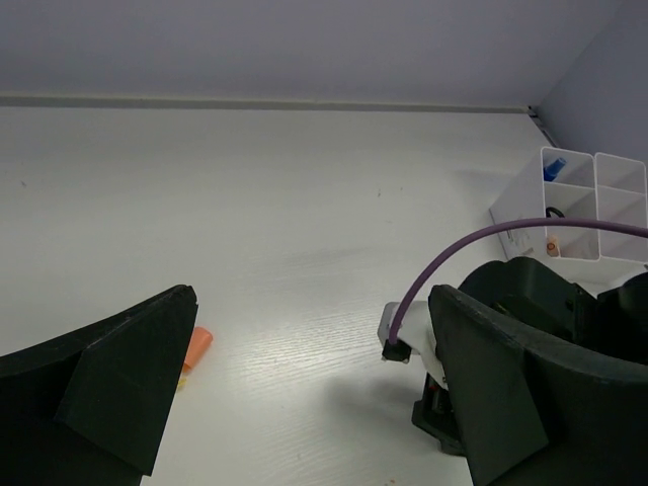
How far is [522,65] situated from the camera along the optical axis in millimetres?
790

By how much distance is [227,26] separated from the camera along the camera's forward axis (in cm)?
55.7

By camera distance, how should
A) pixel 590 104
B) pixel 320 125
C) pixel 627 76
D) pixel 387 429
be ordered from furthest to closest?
pixel 590 104
pixel 627 76
pixel 320 125
pixel 387 429

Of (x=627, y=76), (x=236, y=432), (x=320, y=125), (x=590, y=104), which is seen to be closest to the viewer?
(x=236, y=432)

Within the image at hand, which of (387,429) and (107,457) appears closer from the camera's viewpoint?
(107,457)

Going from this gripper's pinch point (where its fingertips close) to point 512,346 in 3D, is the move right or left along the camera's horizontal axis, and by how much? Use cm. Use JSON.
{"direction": "right", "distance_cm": 4.7}

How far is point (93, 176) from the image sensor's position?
497 mm

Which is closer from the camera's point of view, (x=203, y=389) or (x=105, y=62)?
(x=203, y=389)

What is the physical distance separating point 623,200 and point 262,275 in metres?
0.56

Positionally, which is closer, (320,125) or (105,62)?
(105,62)

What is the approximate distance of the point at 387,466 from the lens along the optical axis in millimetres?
402

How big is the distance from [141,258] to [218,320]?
11.6 cm

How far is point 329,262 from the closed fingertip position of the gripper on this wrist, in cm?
37.0

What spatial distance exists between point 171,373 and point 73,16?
0.56m

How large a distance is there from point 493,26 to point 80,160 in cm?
69.5

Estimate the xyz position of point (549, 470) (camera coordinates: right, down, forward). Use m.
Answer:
(0.043, 0.042, 0.075)

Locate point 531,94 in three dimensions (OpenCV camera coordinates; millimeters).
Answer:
(454, -343, 873)

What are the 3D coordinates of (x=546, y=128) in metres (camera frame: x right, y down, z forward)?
(0.498, -0.275, 0.892)

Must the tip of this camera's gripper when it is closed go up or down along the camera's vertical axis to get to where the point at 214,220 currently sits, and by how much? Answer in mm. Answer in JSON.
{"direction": "up", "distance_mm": 53}

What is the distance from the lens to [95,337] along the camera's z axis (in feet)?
0.30

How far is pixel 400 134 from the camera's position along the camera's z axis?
0.71m

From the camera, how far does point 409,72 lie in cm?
72.3

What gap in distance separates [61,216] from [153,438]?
17.29 inches

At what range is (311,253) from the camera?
1.706 feet

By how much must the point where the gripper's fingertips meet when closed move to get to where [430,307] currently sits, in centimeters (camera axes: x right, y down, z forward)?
(4.6, 0.7, 0.5)

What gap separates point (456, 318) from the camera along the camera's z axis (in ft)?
0.41

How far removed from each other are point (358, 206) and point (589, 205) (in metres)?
0.34
